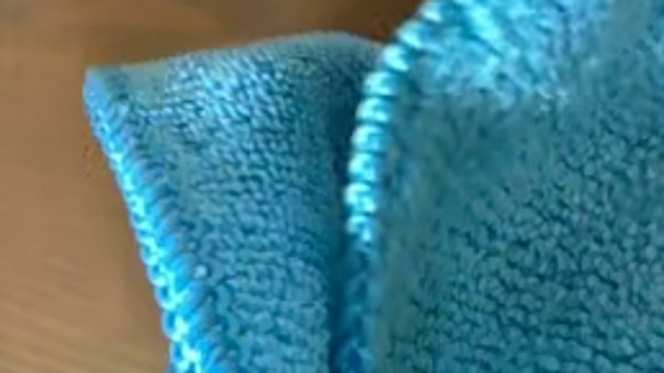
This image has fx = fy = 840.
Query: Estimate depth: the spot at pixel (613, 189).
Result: Approx. 12.3 centimeters.
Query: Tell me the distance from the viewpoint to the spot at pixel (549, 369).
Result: Approx. 12.0 centimeters.
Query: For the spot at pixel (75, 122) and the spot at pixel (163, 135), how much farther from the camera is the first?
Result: Approx. 10.8 centimeters.
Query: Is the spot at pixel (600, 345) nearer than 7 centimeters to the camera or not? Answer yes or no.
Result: No.
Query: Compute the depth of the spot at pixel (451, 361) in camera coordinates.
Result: Approx. 12.1 centimeters.
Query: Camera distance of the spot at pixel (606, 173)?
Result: Approx. 12.3 centimeters.
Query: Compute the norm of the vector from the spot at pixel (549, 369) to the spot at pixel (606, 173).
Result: Approx. 3.0 centimeters.
